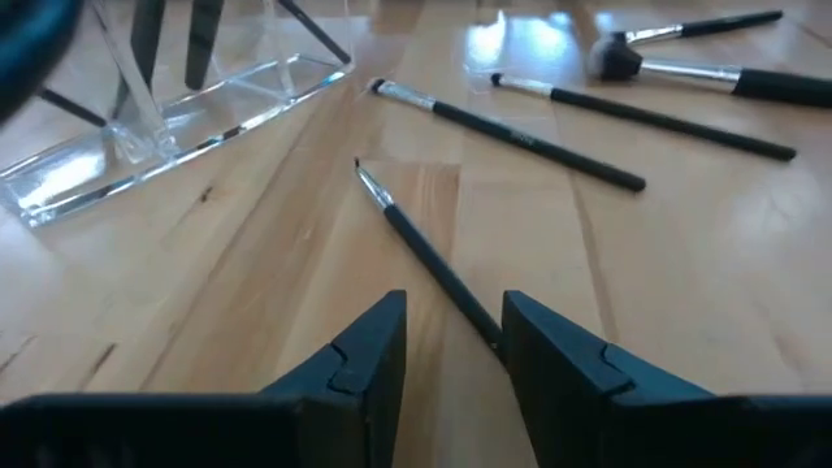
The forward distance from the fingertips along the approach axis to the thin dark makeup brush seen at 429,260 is 0.028 meters.
